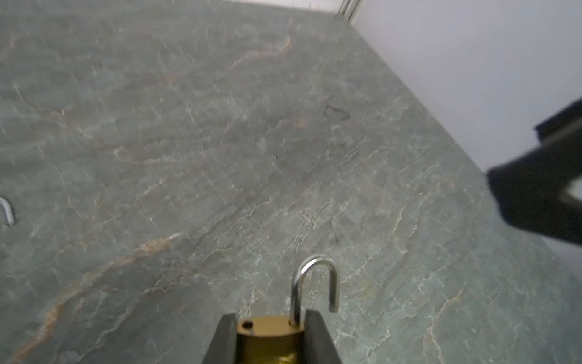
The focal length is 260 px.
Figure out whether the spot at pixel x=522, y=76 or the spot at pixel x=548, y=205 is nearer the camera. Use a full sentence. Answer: Of the two, the spot at pixel x=548, y=205 and the spot at pixel x=522, y=76, the one nearest the camera is the spot at pixel x=548, y=205.
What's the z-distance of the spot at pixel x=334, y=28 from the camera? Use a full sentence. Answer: From where the picture was taken, the spot at pixel x=334, y=28 is about 588 millimeters away.
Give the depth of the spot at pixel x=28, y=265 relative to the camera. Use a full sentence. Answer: Along the camera's viewing axis, the spot at pixel x=28, y=265 is 166 millimeters out.
